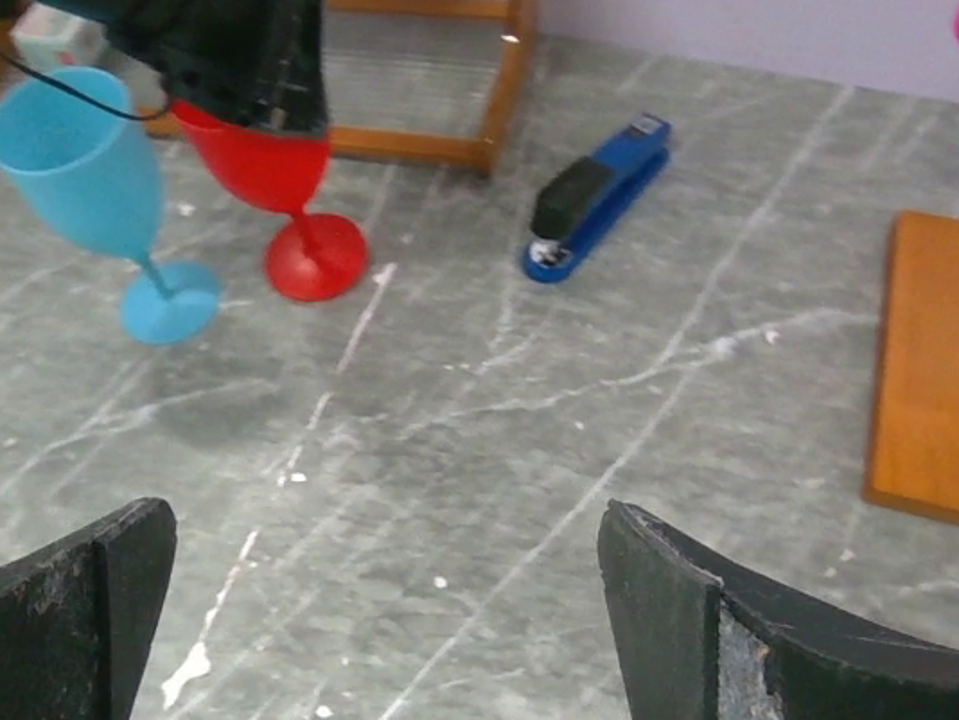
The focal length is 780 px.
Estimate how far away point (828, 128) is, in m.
0.581
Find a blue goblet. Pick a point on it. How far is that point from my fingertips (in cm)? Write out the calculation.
Where the fingertips would meet: at (384, 525), depth ≈ 14.9 cm
Blue goblet: at (60, 133), depth ≈ 46.7 cm
Forward = object depth − fingertip depth = 46.7 − 14.9 = 31.8 cm
Right of the fingertips ≈ -20.8 cm
Down from the fingertips ≈ -19.6 cm
Distance = √(forward² + right² + down²) = √(31.8² + (-20.8)² + (-19.6)²) = 42.8 cm
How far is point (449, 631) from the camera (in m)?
0.433
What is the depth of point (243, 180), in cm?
43.8
